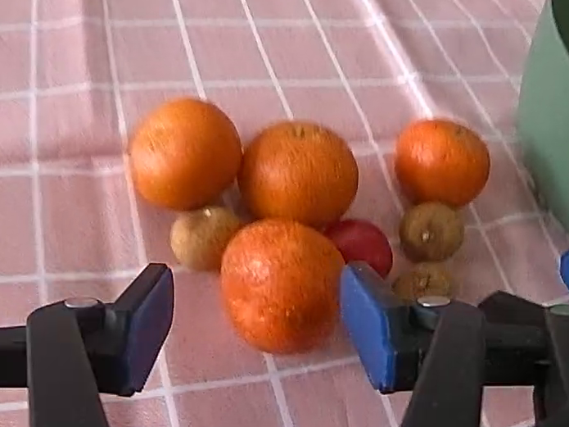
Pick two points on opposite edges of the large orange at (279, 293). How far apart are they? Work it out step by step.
Physical span ≈ 4.4 cm
Endpoints: (273, 352), (287, 219)
Apparent span = √((287 − 273)² + (352 − 219)²) = 134 px
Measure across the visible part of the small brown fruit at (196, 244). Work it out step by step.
Physical span ≈ 2.4 cm
Endpoints: (185, 266), (216, 206)
Apparent span = √((216 − 185)² + (266 − 206)²) = 68 px
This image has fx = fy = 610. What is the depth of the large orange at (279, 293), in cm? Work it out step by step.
Distance from the camera = focal length × physical span / apparent span = 610 × 4.4 / 134 = 20.0 cm
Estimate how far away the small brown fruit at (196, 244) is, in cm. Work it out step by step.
Distance from the camera = focal length × physical span / apparent span = 610 × 2.4 / 68 = 21.5 cm
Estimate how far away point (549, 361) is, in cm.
8.3
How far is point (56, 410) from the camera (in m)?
0.07
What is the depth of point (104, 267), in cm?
21.7
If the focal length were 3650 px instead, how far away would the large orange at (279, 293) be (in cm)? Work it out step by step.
Distance from the camera = focal length × physical span / apparent span = 3650 × 4.4 / 134 = 119.9 cm
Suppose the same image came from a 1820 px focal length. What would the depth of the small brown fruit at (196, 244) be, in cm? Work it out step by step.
Distance from the camera = focal length × physical span / apparent span = 1820 × 2.4 / 68 = 64.2 cm
